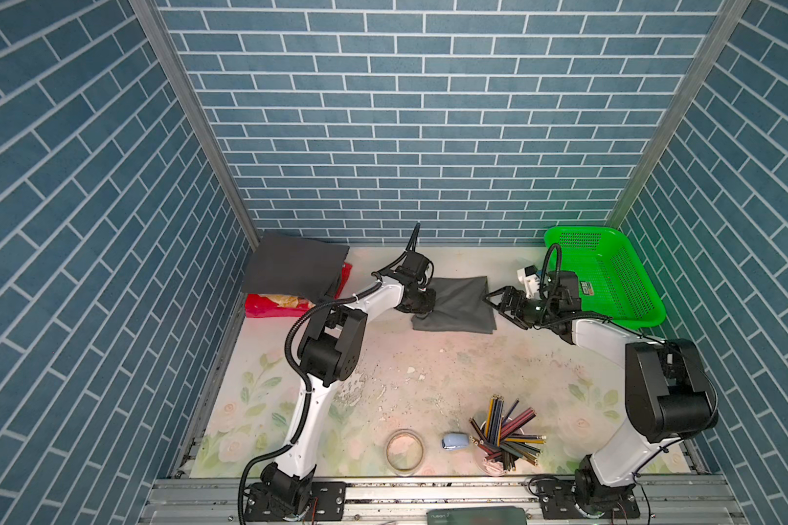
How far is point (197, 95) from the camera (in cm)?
87.9
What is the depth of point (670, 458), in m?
0.816
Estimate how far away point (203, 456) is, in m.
0.814
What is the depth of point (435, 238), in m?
1.256
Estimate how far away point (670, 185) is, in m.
0.941
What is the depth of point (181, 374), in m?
0.865
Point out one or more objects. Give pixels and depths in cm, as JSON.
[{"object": "folded dark grey t shirt", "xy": [295, 264], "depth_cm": 101.2}, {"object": "roll of clear tape", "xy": [405, 452], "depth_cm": 81.7}, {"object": "small blue pencil sharpener", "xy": [450, 442], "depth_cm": 79.3}, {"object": "bundle of coloured pencils", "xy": [500, 435], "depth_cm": 75.9}]
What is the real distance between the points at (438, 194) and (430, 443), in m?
0.700
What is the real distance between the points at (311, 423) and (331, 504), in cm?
24.1
